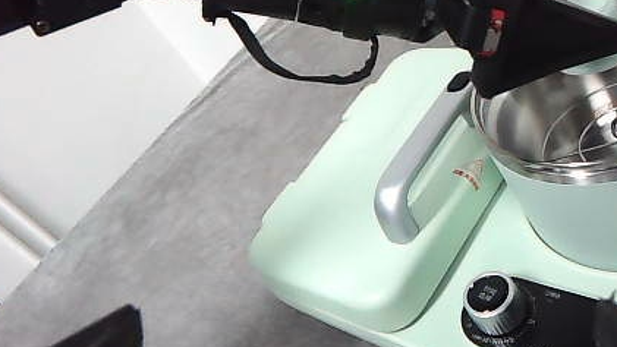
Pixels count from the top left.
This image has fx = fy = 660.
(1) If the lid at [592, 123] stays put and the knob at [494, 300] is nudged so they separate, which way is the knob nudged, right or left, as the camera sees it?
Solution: Left.
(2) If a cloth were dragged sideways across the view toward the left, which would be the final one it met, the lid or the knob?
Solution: The knob.
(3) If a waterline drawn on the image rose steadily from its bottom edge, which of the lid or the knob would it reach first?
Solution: The knob.
